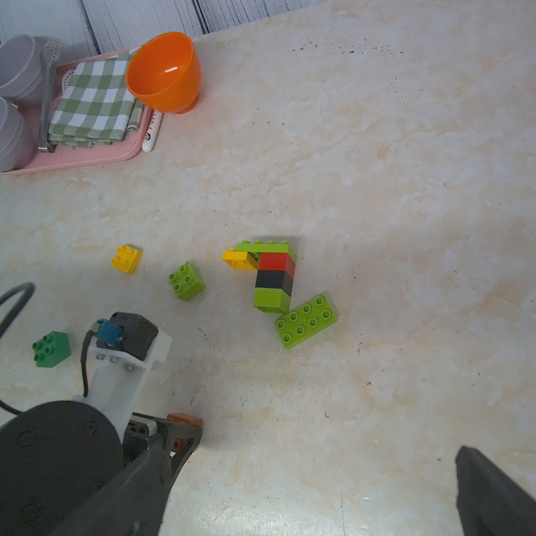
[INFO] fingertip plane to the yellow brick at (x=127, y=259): 310 millimeters
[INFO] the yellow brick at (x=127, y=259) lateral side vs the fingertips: left
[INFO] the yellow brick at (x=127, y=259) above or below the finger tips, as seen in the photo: above
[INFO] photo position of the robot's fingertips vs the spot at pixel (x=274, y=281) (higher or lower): lower
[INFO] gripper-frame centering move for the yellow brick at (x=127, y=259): 253 millimeters to the left, then 64 millimeters down
